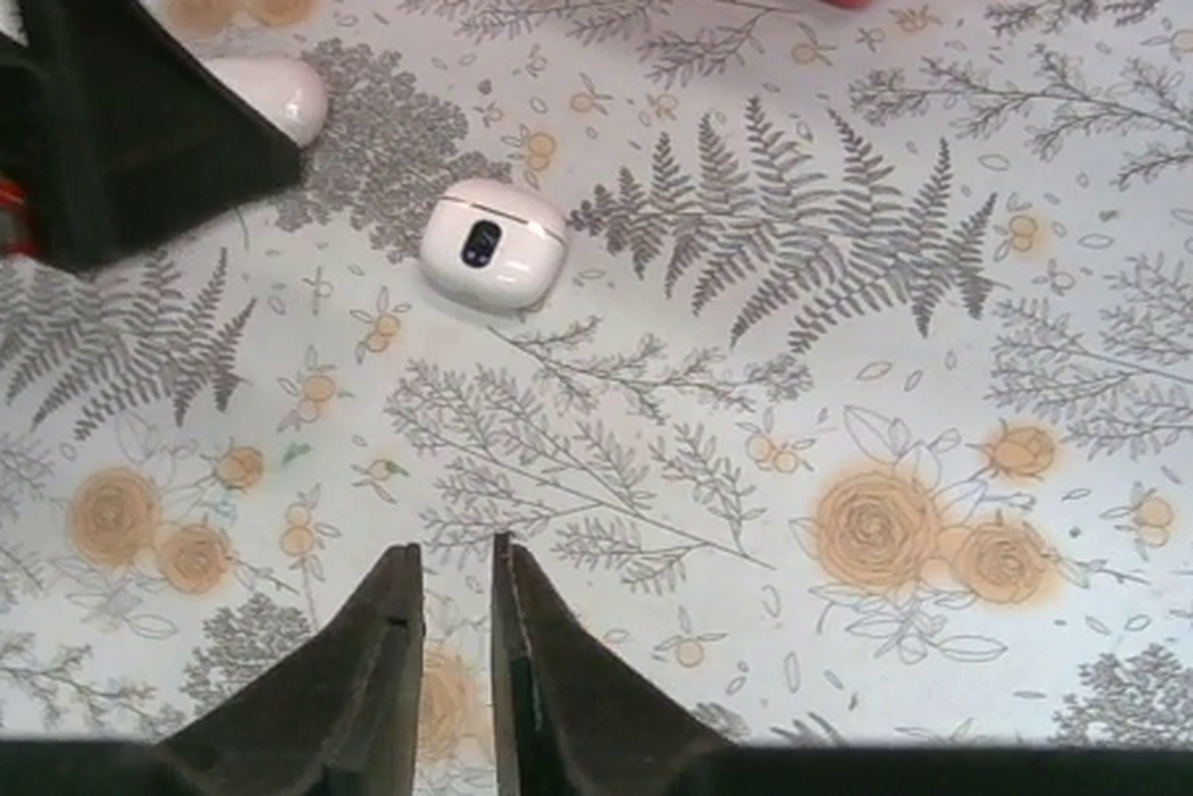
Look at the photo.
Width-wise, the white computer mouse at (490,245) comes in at 54 mm.
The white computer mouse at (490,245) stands 24 mm high.
